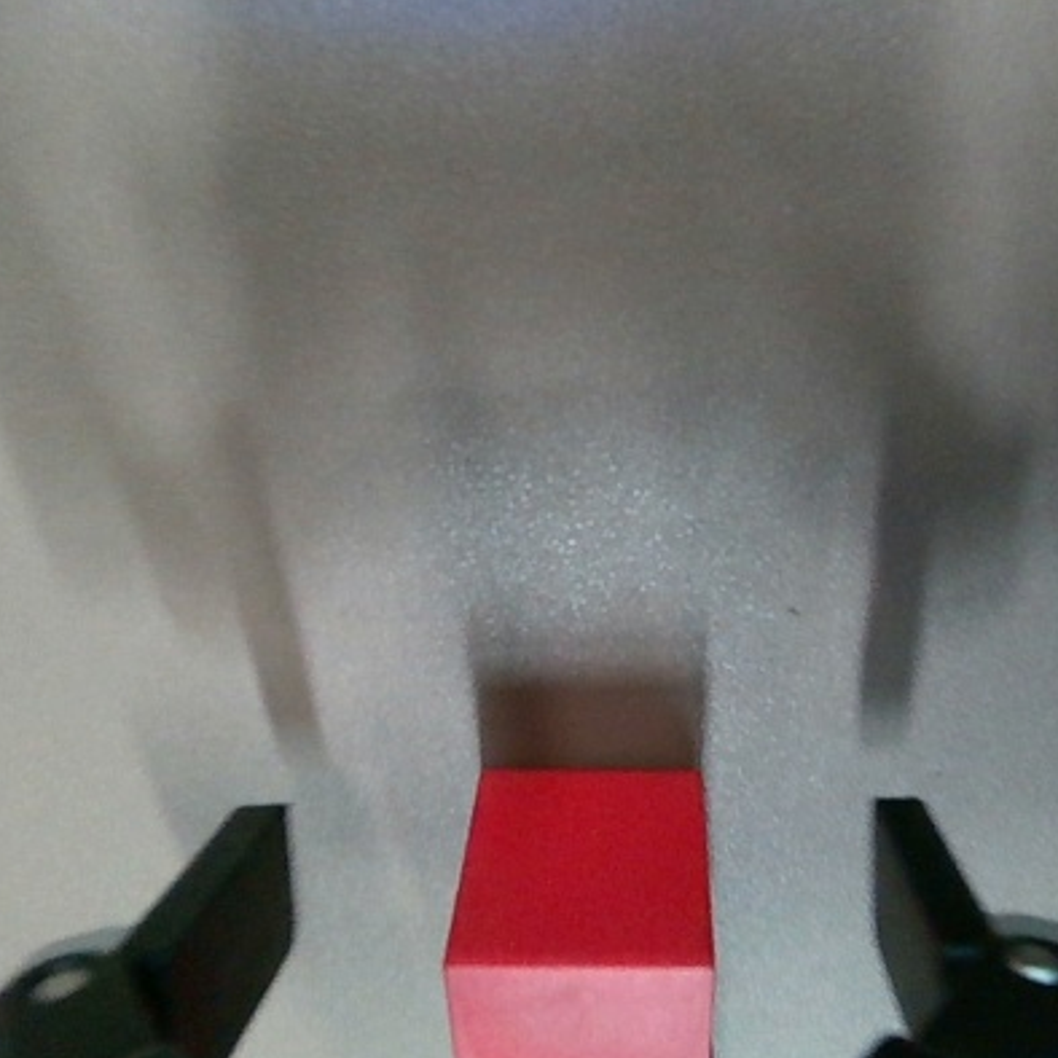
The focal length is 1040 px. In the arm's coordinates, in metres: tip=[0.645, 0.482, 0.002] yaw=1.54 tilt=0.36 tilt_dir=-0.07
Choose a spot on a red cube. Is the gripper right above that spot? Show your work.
Red cube: at (581, 949)
Spot straight below the gripper: (582, 823)
Gap right in the image ≈ 0.003 m
Gap up in the image ≈ 0.010 m (measured parallel to the ground, though from here the point appears below the landing spot)
Image right, in the arm's axes = (cos(yaw), sin(yaw)) = (cos(1.54), sin(1.54)) = (0.031, 1.000)
Image up, in the arm's axes = (-sin(yaw), cos(yaw)) = (-1.000, 0.031)
Move = gap right * image right + gap up * image up = 0.003 * (0.031, 1.000) + 0.010 * (-1.000, 0.031) = (-0.010, 0.003) m
New position = tip + move = (0.645, 0.482) + (-0.010, 0.003) = (0.635, 0.485) m
Distance to move = sqrt((-0.010)^2 + 0.003^2) = 0.010 m
Lined up (within 0.02 m)? 0.010 < 0.02, so yes
